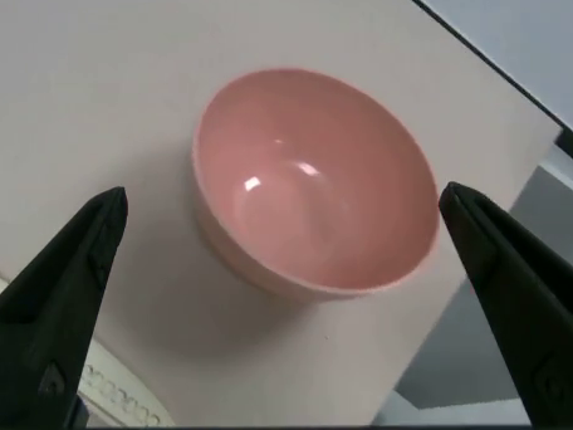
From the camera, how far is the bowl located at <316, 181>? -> 306mm
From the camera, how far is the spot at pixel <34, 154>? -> 261mm
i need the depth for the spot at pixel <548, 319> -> 84mm
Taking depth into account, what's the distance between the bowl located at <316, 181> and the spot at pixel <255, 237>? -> 62mm
